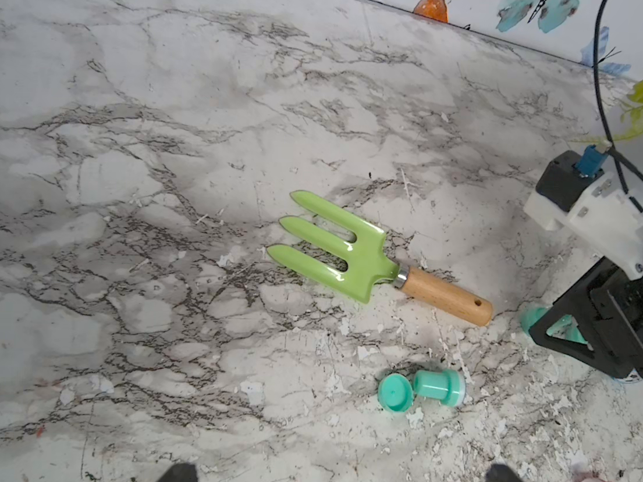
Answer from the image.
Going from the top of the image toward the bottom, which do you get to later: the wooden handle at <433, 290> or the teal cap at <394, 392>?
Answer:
the teal cap
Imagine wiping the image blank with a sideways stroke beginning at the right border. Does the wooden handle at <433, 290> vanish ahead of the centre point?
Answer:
yes
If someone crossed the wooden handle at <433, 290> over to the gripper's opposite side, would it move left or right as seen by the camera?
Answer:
left
